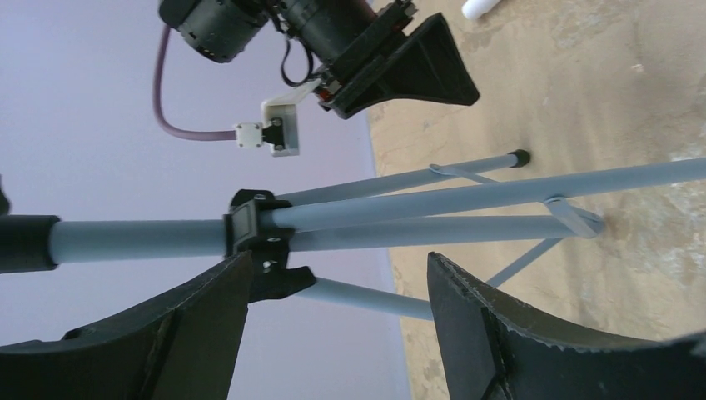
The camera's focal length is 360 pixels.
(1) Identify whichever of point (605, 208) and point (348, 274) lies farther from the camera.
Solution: point (348, 274)
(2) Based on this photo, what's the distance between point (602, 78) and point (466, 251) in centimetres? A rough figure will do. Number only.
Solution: 25
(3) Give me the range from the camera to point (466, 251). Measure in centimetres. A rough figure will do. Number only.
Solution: 48
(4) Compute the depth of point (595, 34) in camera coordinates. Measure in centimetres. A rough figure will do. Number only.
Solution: 33
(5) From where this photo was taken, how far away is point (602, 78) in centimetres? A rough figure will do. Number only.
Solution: 32
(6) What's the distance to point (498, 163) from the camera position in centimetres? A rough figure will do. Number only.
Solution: 36
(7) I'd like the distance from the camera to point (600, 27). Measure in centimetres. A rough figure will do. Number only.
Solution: 32
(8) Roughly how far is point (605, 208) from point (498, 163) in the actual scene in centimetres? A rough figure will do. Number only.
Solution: 10
